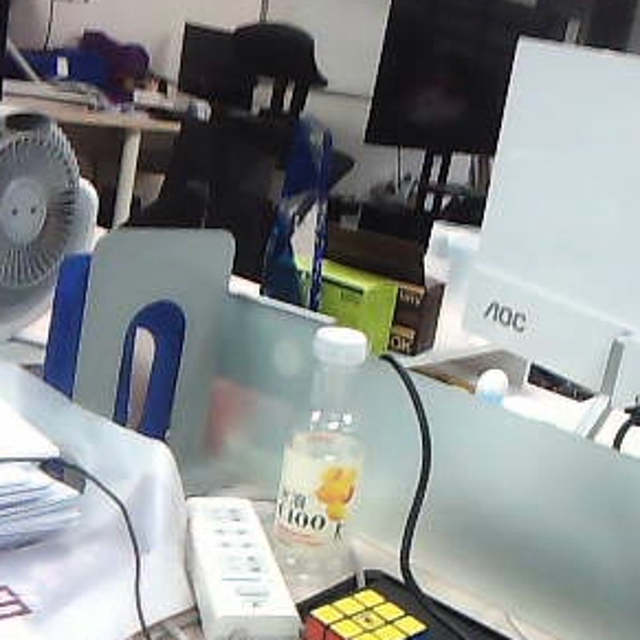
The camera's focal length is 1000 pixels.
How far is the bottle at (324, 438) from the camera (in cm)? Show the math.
True span ≈ 20.9 cm
Endpoints: (306, 594), (337, 327)
Span in the image = sqrt((337 - 306)^2 + (594 - 327)^2) = 269 px
Distance from the camera = focal length * true span / span in the image = 1000 * 20.9 / 269 = 77.7 cm
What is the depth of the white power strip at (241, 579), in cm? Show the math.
True span ≈ 6.3 cm
Endpoints: (195, 595), (278, 567)
Span in the image = sqrt((278 - 195)^2 + (595 - 567)^2) = 88 px
Distance from the camera = focal length * true span / span in the image = 1000 * 6.3 / 88 = 71.6 cm
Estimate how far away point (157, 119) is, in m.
4.05
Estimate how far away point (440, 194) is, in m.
4.92
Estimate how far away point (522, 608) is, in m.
0.80
